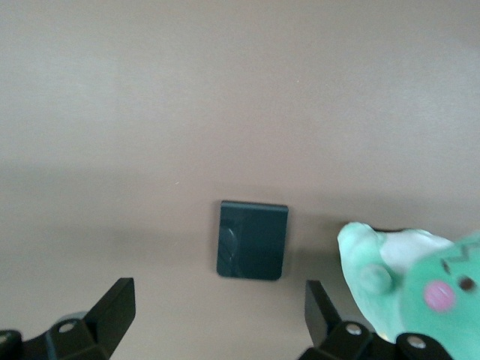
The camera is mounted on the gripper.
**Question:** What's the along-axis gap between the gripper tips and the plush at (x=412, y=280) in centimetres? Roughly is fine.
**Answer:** 3 cm from the fingertips.

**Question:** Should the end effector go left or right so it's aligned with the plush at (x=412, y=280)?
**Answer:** The answer is right.

